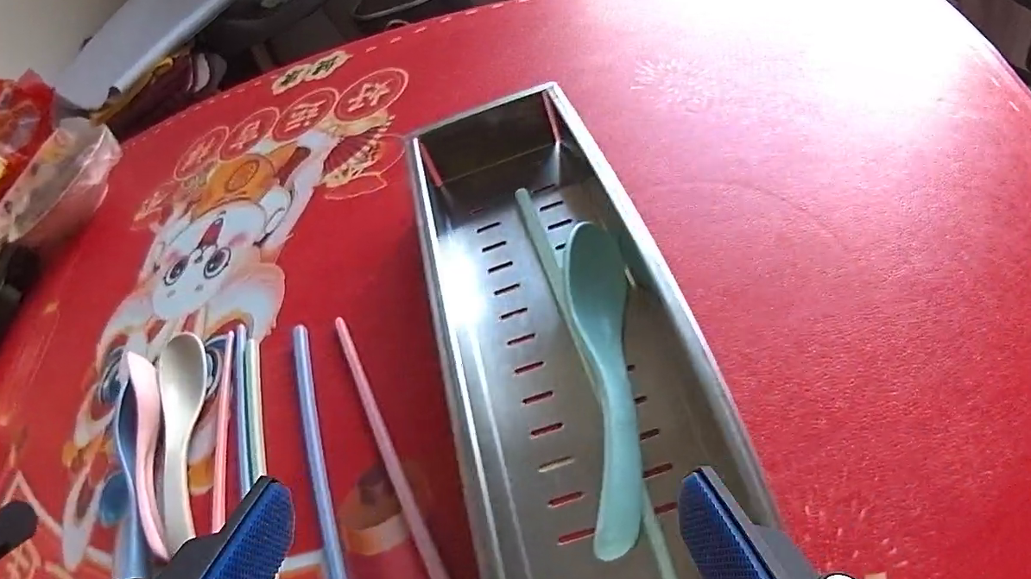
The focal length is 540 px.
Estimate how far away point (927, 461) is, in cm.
15.8
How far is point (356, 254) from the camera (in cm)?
31.9
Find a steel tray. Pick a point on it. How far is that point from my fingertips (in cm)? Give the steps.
Where the fingertips would meet: pixel (484, 491), depth ≈ 12.9 cm
Steel tray: pixel (455, 323), depth ≈ 22.6 cm
Forward = object depth - fingertip depth = 22.6 - 12.9 = 9.7 cm
Right of the fingertips ≈ -1.1 cm
Down from the fingertips ≈ -4.5 cm
Total distance = sqrt(forward^2 + right^2 + down^2) = sqrt(9.7^2 + (-1.1)^2 + (-4.5)^2) = 10.7 cm
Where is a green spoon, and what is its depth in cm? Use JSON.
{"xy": [606, 357], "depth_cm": 21.2}
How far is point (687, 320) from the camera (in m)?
0.184
